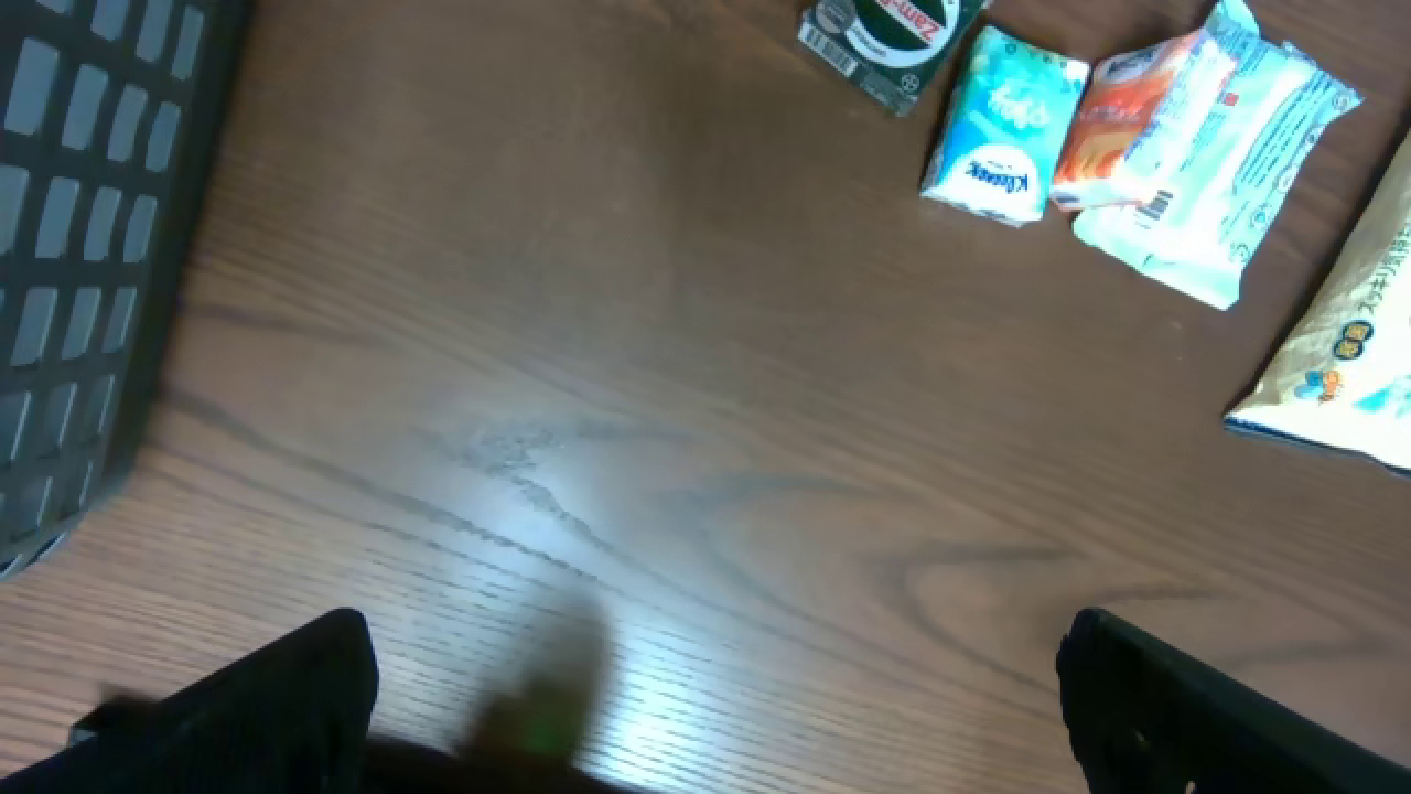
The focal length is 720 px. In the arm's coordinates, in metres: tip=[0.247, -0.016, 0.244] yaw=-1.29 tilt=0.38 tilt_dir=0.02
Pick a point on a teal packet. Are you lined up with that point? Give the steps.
Teal packet: pixel (1017, 98)
Where the gripper would land: (652, 422)
Offset right in the picture ≈ 0.161 m
Offset up in the picture ≈ 0.149 m
Picture right, in the arm's axes = (cos(yaw), sin(yaw)) = (cos(-1.29), sin(-1.29)) = (0.277, -0.961)
Picture up, in the arm's axes = (-sin(yaw), cos(yaw)) = (0.961, 0.277)
Move = offset right · picture right + offset up · picture up = 0.161 · (0.277, -0.961) + 0.149 · (0.961, 0.277) = (0.188, -0.113) m
Goal = tip + move = (0.247, -0.016) + (0.188, -0.113) = (0.435, -0.129) m
Distance to move = √(0.188² + (-0.113)²) = 0.219 m
Lined up (within 0.02 m)? 0.219 ≥ 0.02, so no
